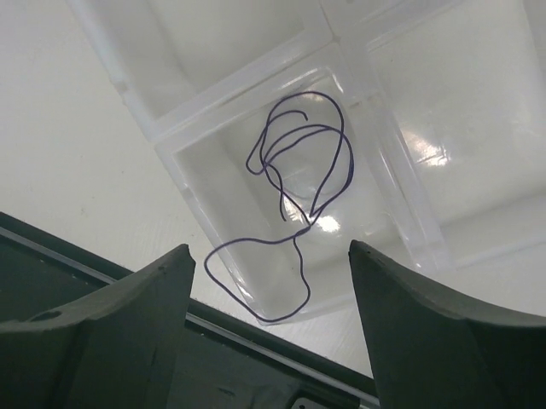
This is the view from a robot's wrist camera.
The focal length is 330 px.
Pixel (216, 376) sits 36.6 centimetres from the camera.
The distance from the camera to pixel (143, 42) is 21.5 centimetres.
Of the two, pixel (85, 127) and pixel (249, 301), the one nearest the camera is pixel (249, 301).
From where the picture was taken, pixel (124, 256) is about 33.5 centimetres away.
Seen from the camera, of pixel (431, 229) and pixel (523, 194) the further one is pixel (523, 194).
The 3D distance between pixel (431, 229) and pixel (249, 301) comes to 12.3 centimetres.
